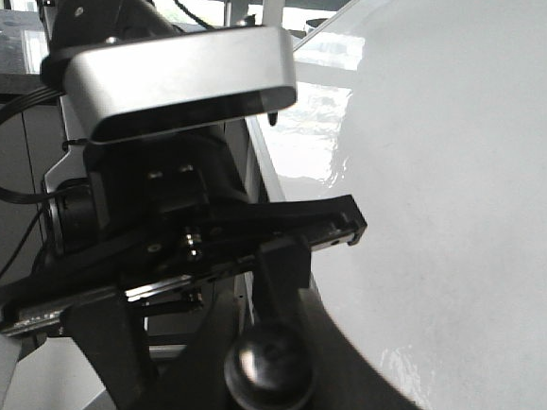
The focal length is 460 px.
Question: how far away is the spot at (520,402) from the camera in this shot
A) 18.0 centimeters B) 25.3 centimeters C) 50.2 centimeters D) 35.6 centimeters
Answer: B

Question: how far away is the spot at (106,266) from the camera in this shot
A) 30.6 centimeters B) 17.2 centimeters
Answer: B

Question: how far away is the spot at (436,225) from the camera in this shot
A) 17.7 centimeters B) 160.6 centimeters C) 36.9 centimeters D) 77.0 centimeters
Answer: C

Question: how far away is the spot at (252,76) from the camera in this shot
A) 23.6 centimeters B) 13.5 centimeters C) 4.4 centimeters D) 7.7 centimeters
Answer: B

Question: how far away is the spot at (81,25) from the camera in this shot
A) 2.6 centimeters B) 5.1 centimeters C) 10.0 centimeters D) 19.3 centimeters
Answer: D

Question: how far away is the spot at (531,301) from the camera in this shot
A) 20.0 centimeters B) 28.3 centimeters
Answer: B

